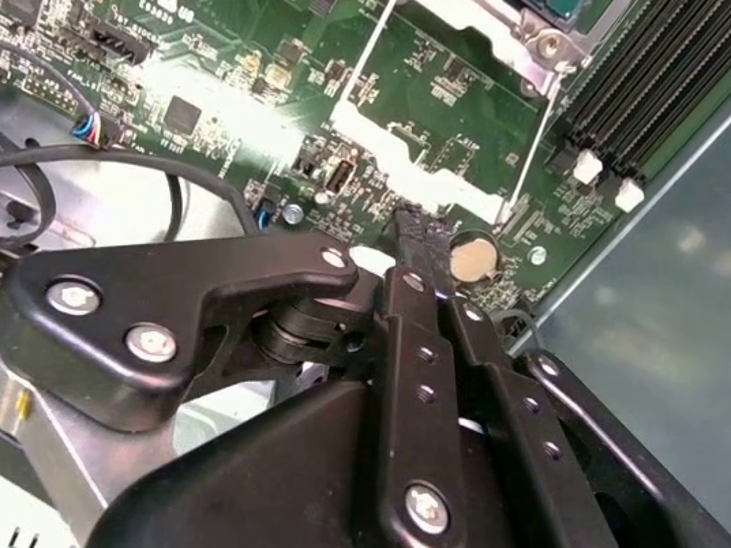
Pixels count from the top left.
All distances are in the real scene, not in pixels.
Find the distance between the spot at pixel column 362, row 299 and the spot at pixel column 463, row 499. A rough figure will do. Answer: It comes to 2 inches.
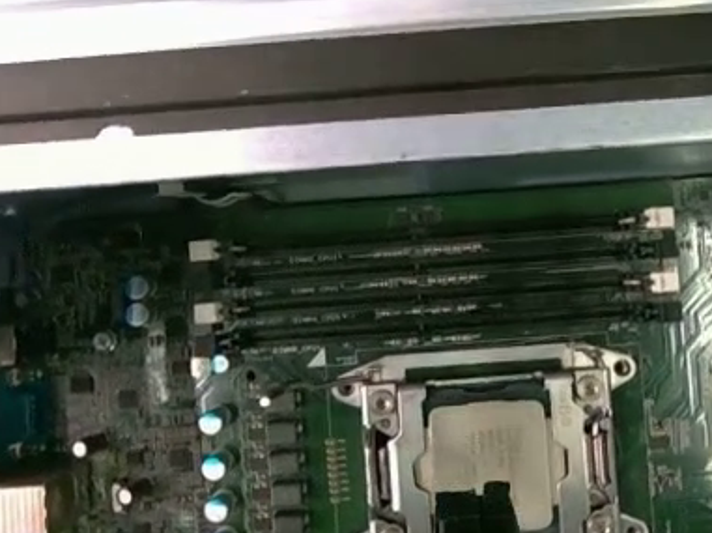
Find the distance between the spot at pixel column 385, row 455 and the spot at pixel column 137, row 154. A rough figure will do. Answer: It comes to 7 inches.
